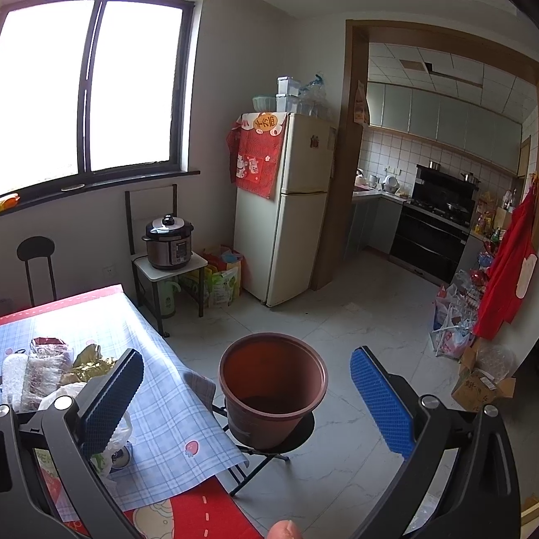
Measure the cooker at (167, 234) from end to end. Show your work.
True size ~ 31.6 cm
Endpoints: (165, 269), (169, 214)
Apparent size = sqrt((169 - 165)**2 + (269 - 214)**2) = 55 px
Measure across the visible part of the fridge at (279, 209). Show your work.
True size ~ 64.2 cm
Endpoints: (236, 202), (323, 217)
Apparent size = sqrt((323 - 236)**2 + (217 - 202)**2) = 88 px
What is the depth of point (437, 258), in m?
2.368
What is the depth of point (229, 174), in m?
1.843
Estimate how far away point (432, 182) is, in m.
2.428
